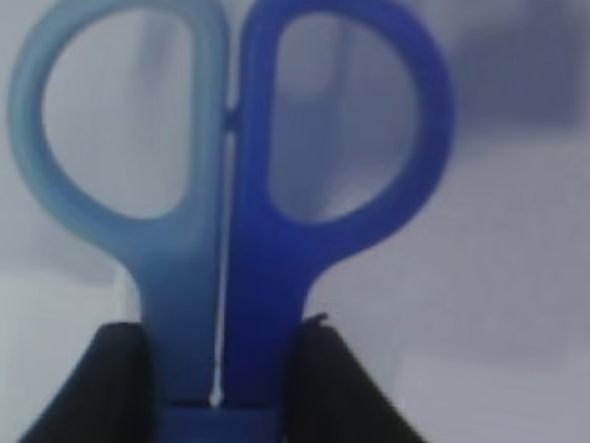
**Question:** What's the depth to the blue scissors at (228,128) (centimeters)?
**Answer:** 10.7

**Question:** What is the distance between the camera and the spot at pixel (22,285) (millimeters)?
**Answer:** 144

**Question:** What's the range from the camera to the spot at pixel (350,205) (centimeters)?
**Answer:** 14.3

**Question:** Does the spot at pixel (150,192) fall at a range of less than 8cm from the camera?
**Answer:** no

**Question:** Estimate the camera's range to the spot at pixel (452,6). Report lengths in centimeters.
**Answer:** 13.4

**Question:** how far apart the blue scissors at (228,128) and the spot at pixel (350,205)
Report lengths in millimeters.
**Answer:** 40

